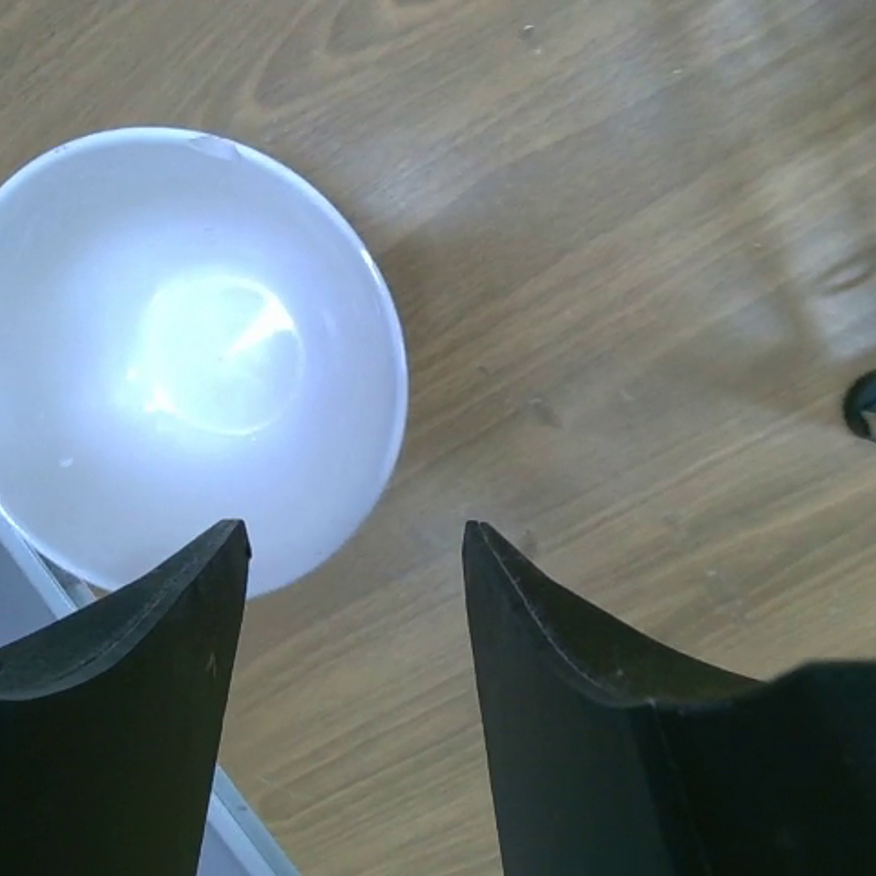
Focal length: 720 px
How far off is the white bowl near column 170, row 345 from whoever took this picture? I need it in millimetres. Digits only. 222
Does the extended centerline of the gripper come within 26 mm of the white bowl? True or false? False.
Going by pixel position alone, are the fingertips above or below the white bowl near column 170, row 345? Below.
